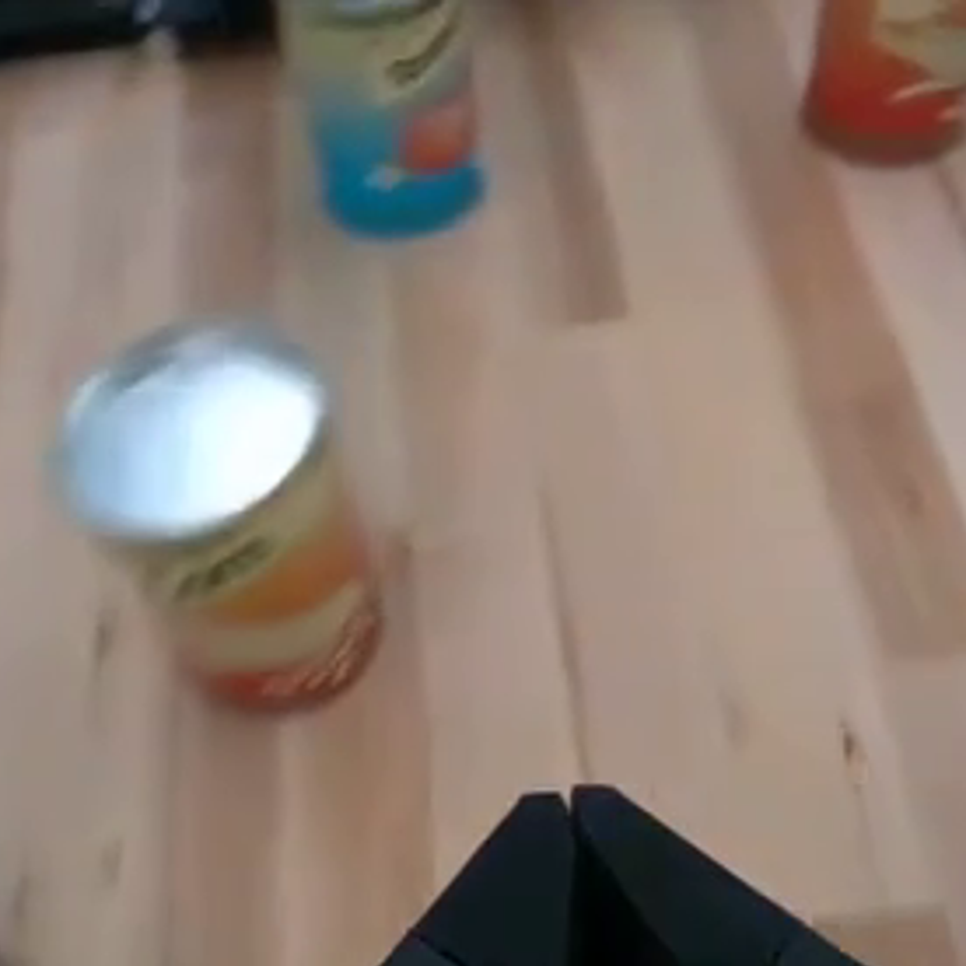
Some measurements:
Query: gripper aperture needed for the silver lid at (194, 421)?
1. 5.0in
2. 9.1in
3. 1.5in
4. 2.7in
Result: 4.
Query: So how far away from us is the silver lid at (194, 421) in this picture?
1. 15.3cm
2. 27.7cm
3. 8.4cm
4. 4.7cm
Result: 2.
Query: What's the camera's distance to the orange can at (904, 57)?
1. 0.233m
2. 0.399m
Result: 2.
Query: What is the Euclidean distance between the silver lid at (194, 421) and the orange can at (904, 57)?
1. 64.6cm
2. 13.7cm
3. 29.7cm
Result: 3.
